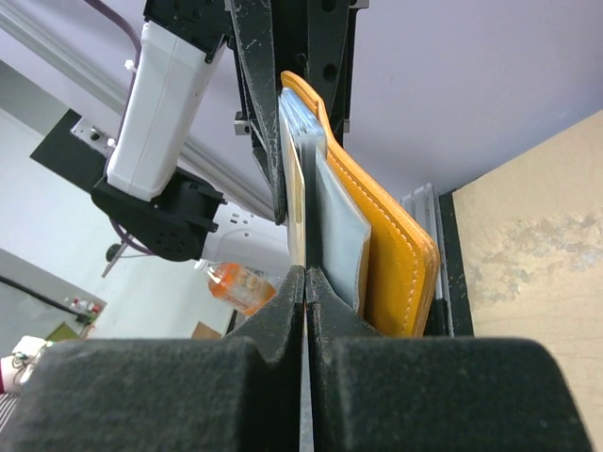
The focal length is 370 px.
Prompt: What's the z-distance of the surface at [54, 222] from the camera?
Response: roughly 2505 mm

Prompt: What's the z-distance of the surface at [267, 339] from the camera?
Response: roughly 76 mm

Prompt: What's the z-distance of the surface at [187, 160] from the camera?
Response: roughly 737 mm

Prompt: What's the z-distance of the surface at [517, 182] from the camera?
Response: roughly 568 mm

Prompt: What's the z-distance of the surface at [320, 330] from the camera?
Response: roughly 82 mm

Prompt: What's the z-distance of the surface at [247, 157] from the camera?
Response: roughly 744 mm

